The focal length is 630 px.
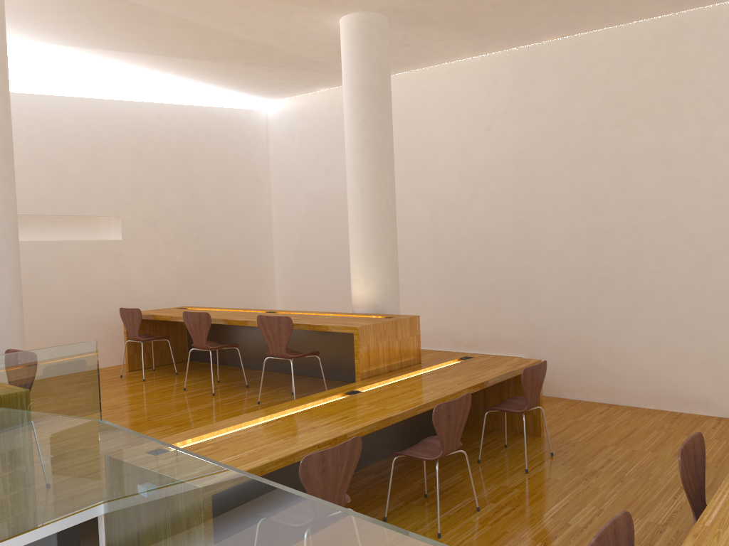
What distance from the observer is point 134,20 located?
18.0ft

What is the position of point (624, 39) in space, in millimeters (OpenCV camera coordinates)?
(2319, -2085, 5628)

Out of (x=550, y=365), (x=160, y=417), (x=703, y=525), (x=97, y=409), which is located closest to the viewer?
(x=703, y=525)

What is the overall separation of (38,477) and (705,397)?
505 centimetres

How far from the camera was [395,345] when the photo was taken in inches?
189

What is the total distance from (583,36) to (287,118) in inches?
157

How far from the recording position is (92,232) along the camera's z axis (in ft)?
22.9

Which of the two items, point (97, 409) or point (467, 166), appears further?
point (467, 166)

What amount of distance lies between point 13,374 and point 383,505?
215cm

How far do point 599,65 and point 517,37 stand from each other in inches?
31.8

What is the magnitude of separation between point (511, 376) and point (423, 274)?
270 centimetres

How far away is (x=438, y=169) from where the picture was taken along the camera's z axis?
6942mm

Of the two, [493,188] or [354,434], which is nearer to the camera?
[354,434]

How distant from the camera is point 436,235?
701cm

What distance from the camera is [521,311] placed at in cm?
640

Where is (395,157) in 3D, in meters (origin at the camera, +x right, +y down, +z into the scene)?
(0.36, -1.34, 7.31)

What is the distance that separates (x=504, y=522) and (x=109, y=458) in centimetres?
207

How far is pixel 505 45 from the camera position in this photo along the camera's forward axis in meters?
6.20

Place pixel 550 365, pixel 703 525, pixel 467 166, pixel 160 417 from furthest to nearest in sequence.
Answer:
pixel 467 166
pixel 550 365
pixel 160 417
pixel 703 525

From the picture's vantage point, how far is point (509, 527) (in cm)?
339

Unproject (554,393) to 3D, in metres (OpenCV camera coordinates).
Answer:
(1.88, 1.19, 6.22)

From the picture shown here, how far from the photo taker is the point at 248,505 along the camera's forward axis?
214cm

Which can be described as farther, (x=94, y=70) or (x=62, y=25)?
(x=94, y=70)
